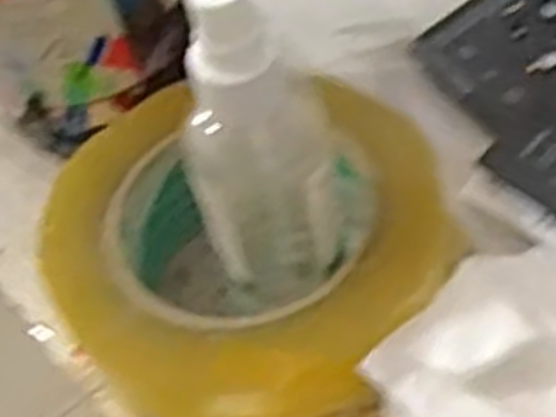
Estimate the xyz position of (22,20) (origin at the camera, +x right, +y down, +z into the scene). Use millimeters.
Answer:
(-80, -60, 364)

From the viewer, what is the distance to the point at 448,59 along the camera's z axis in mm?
398

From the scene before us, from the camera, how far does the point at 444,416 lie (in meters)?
0.300

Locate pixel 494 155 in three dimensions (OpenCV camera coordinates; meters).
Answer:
(0.074, -0.018, 0.367)

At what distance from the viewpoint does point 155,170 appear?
36.4 centimetres

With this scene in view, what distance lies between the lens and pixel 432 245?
1.064ft

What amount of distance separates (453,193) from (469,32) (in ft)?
0.228

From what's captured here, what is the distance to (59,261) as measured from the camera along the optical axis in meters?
0.351

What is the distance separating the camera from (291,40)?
401mm

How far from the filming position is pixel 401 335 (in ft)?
1.028

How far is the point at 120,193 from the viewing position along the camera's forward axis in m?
0.356

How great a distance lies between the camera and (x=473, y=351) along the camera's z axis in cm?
31.1

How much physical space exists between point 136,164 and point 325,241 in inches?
2.87

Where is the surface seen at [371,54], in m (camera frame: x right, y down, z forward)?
(0.034, -0.057, 0.398)
